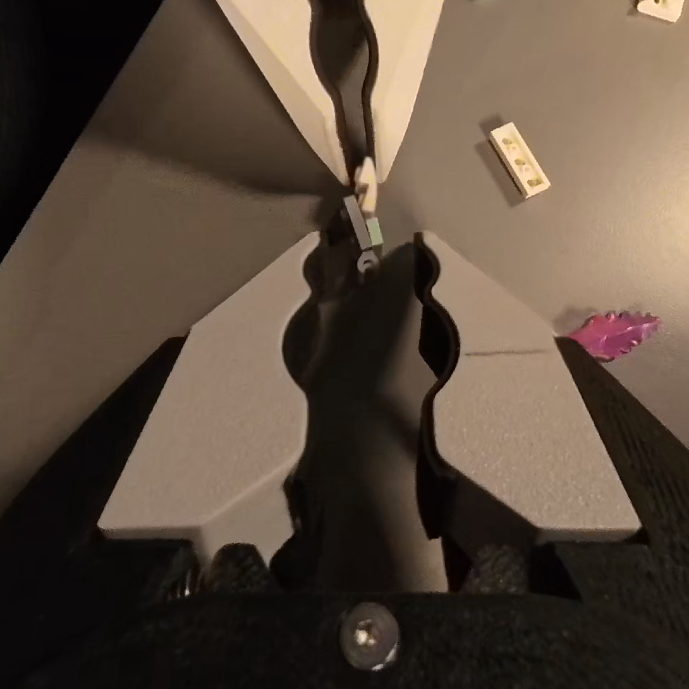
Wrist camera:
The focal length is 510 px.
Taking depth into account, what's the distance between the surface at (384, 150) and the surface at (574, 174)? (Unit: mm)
63 mm
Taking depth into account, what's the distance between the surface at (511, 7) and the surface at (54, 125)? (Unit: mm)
225 mm
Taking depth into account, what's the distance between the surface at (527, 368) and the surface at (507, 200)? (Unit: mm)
85 mm
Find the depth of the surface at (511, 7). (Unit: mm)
161 mm
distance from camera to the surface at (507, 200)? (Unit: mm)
153 mm
